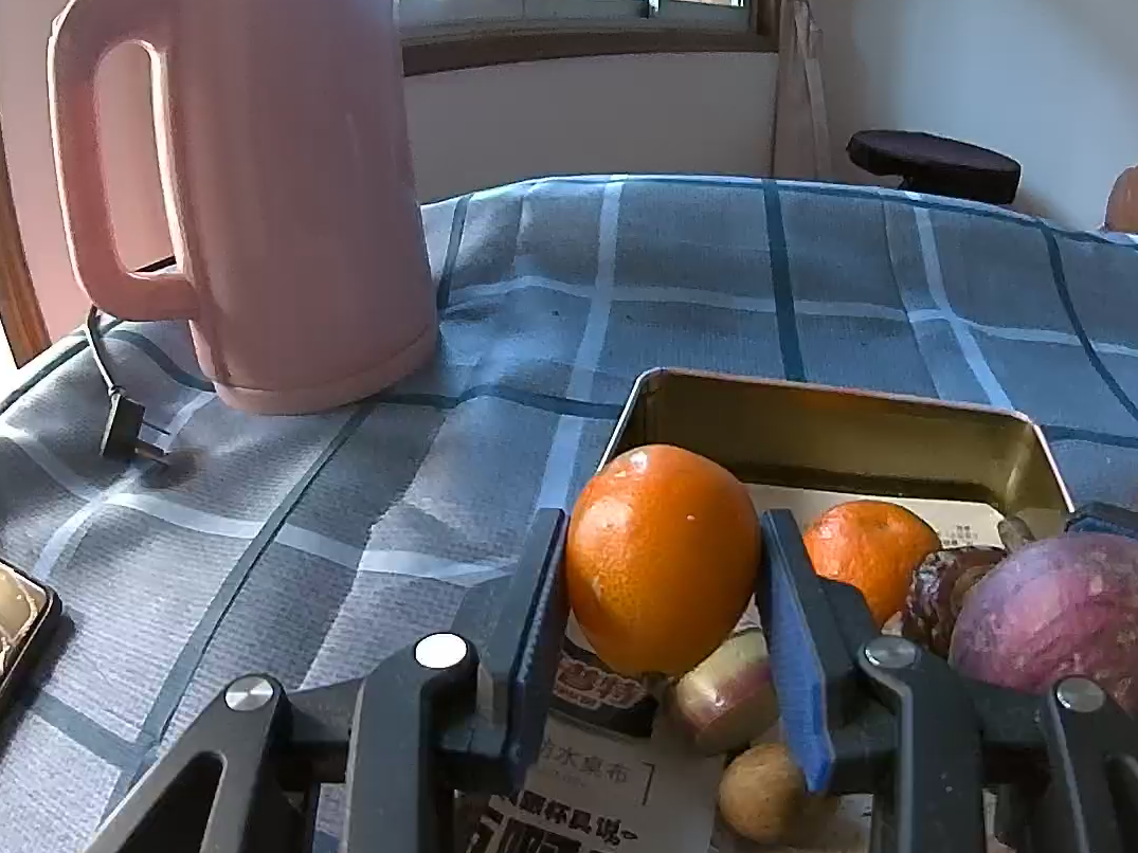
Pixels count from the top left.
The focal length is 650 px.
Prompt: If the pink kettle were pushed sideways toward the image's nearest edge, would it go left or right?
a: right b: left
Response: b

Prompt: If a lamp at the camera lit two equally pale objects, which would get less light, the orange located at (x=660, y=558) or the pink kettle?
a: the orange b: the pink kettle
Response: b

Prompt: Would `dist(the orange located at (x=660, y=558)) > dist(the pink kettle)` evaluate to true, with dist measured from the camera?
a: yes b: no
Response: b

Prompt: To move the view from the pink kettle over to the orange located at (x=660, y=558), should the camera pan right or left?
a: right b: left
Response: a

